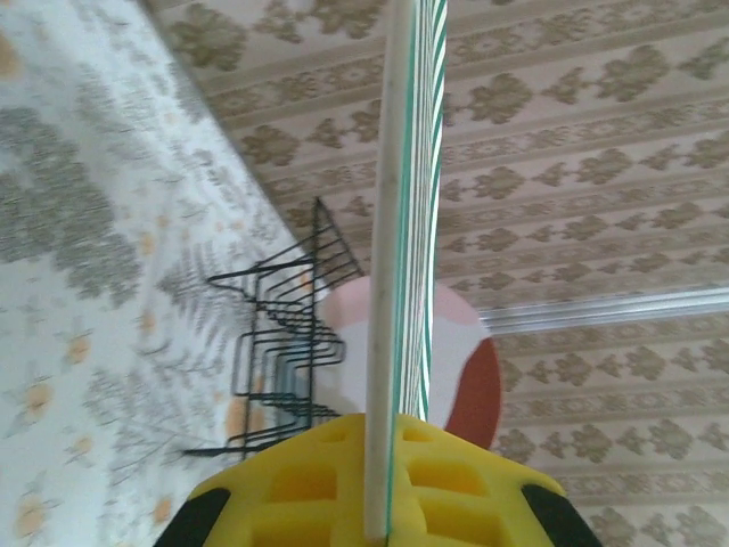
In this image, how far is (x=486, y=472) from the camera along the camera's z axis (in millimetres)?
67

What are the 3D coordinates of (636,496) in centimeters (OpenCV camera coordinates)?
(46.7, 38.7, 76.6)

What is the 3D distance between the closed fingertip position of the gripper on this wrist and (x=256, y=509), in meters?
0.039

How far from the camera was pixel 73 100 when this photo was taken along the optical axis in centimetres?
27.7

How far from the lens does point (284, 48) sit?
16.99 inches

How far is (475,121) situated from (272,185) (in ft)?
0.900

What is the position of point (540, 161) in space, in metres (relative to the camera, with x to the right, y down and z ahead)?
(0.223, -0.146, 0.573)

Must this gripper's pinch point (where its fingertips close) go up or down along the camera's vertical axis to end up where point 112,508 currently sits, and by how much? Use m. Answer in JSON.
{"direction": "down", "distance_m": 0.109}

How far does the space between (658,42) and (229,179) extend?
0.455 meters

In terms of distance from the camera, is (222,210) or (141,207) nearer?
(141,207)

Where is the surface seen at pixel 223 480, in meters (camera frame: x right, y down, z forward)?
(-0.022, 0.031, 0.066)

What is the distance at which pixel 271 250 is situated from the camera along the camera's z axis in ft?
1.828

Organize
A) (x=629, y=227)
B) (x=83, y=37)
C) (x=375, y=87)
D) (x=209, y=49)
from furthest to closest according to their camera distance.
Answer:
(x=629, y=227), (x=375, y=87), (x=209, y=49), (x=83, y=37)

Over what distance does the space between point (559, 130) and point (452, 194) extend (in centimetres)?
15.9

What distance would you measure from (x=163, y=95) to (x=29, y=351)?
23.9 centimetres

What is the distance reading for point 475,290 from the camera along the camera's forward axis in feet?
2.876

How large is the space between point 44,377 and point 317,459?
0.767 ft

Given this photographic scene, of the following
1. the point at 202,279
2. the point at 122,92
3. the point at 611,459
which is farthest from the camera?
the point at 611,459

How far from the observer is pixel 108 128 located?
30.4cm

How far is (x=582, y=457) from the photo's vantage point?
0.812 meters

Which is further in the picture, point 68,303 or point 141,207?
point 141,207

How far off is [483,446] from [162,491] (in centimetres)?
27.4

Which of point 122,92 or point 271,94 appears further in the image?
point 271,94

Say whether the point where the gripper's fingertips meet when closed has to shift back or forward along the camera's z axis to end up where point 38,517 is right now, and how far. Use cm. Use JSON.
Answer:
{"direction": "forward", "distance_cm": 13.0}

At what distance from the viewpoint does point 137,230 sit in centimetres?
32.0

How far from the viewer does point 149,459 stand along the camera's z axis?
0.996 ft

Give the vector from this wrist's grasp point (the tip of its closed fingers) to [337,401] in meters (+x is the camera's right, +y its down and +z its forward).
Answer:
(-0.035, 0.105, 0.391)
